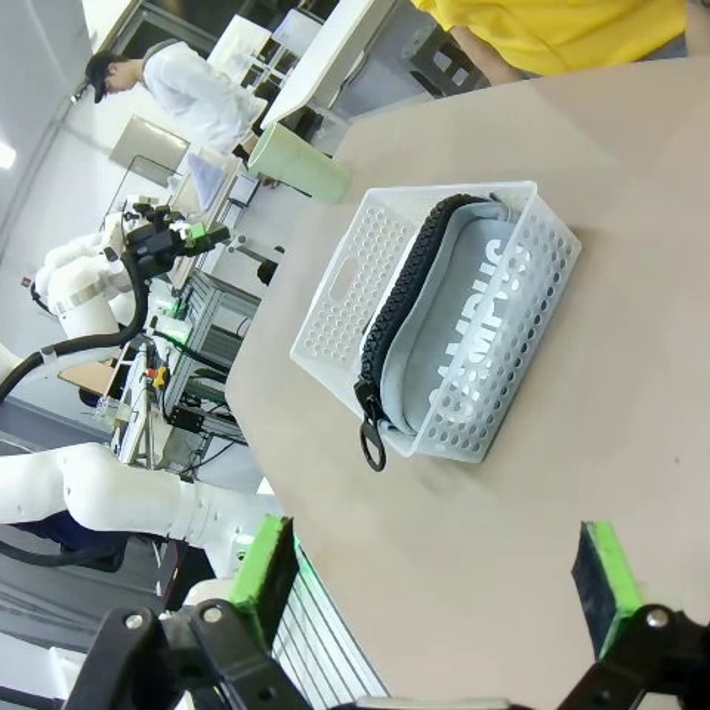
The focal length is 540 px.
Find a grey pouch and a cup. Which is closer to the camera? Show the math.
Grey pouch: at (413, 329), depth ≈ 39.3 cm
Cup: at (281, 156), depth ≈ 79.5 cm
Depths: 39.3 < 79.5
Closer to the camera: grey pouch
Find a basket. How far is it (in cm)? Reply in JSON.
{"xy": [522, 280], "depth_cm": 37.4}
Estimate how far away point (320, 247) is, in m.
0.85
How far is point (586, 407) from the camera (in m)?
0.35
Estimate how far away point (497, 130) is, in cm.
56.1
